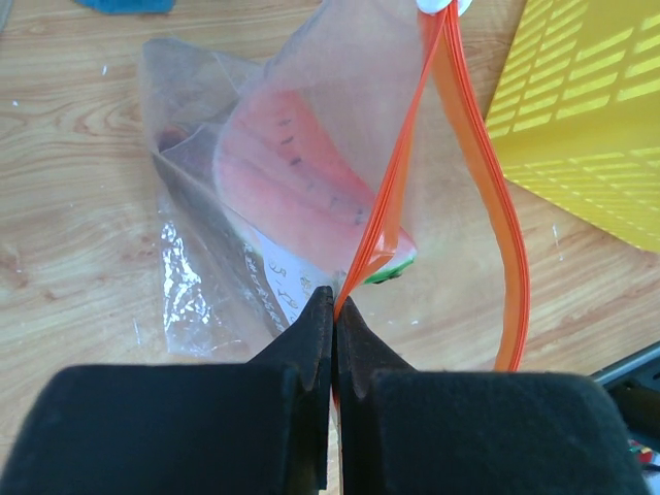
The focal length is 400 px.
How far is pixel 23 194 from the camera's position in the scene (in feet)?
0.936

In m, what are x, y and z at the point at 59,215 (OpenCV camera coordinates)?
(-0.204, -0.027, 0.293)

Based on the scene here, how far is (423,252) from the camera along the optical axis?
0.386 m

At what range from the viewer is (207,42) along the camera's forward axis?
12.46 inches

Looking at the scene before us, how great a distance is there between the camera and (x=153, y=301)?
1.037 feet

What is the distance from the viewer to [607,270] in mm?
460

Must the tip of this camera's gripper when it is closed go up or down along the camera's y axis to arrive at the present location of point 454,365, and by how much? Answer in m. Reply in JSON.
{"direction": "down", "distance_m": 0.097}

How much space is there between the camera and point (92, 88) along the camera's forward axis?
0.294 m

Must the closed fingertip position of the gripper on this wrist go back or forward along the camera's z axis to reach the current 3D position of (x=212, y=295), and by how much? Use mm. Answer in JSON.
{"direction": "forward", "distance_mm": 179}

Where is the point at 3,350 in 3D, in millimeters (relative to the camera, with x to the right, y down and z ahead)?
(-241, 72, 288)

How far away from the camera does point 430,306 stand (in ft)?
1.286

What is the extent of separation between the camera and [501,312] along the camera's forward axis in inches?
16.49

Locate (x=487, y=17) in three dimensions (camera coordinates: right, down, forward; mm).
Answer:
(148, -229, 390)

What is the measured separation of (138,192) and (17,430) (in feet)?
0.644

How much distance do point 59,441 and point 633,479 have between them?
0.044 m

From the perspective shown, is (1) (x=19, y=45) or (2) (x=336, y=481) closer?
(1) (x=19, y=45)

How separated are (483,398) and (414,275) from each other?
35.7 centimetres

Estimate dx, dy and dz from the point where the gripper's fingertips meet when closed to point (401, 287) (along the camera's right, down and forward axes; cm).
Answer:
(6.2, 1.6, 23.2)

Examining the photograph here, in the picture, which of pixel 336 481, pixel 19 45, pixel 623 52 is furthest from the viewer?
pixel 336 481

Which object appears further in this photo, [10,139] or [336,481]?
[336,481]

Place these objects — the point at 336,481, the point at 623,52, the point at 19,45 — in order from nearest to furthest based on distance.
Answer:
the point at 623,52, the point at 19,45, the point at 336,481

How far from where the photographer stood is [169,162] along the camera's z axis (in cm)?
28.9

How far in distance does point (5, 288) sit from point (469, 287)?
39.0 centimetres

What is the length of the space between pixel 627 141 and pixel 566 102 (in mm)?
53

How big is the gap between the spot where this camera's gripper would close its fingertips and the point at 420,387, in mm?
116

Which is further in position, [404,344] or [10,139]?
[404,344]

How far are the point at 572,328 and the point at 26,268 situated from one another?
52.3 centimetres
